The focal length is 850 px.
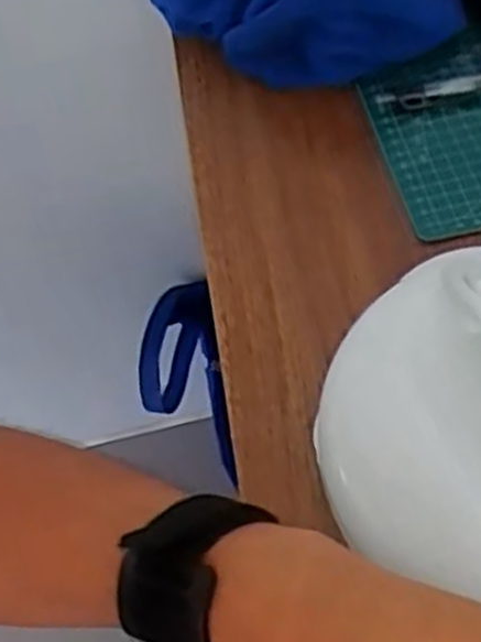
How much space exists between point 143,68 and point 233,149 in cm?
27.8

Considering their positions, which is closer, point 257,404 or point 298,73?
point 257,404

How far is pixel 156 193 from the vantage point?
91.9 centimetres

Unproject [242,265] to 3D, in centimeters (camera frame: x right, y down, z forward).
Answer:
(0.2, -2.9, 48.1)

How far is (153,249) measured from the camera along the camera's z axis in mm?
986

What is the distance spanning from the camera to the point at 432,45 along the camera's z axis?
1.830 ft

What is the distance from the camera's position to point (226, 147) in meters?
0.535

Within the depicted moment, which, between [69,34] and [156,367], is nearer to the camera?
[69,34]

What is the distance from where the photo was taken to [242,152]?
52.5 cm

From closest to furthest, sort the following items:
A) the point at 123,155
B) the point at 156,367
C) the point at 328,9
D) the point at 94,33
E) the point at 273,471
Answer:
the point at 273,471, the point at 328,9, the point at 94,33, the point at 123,155, the point at 156,367

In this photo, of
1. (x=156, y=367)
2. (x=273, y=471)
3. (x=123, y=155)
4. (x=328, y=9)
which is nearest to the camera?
(x=273, y=471)

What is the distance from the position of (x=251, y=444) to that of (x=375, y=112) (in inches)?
9.07

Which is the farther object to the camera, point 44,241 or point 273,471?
point 44,241

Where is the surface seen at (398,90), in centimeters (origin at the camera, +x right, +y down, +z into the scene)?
(9.8, -14.0, 53.4)

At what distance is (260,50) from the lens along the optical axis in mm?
547

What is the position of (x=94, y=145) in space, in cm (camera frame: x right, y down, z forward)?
(-13.5, -16.3, 86.8)

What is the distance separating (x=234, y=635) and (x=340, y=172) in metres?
0.307

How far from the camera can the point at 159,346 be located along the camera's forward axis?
96.0 cm

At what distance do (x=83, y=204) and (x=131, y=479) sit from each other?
25.89 inches

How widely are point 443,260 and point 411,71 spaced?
17.6 cm

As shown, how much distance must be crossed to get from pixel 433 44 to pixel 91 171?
432 millimetres

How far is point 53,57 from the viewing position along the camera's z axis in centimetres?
76.0

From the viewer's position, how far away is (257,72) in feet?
1.841
